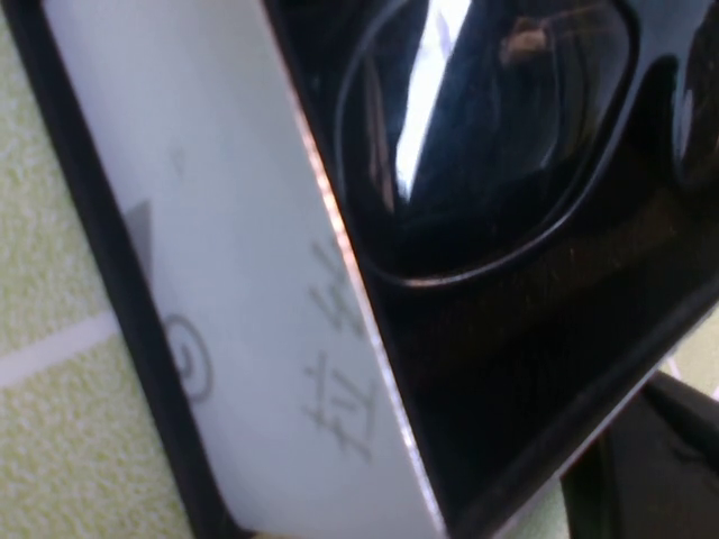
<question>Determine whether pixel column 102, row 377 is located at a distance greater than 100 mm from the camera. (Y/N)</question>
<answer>N</answer>
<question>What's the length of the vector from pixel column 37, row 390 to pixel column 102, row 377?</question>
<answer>7 mm</answer>
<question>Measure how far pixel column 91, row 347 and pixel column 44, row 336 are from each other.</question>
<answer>5 mm</answer>
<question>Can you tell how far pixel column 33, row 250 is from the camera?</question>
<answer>77 mm</answer>
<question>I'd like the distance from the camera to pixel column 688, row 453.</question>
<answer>86 mm</answer>
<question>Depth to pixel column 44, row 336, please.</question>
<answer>77 mm</answer>
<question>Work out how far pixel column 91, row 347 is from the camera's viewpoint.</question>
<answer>80 mm</answer>
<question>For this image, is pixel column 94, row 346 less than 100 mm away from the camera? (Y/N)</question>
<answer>Y</answer>
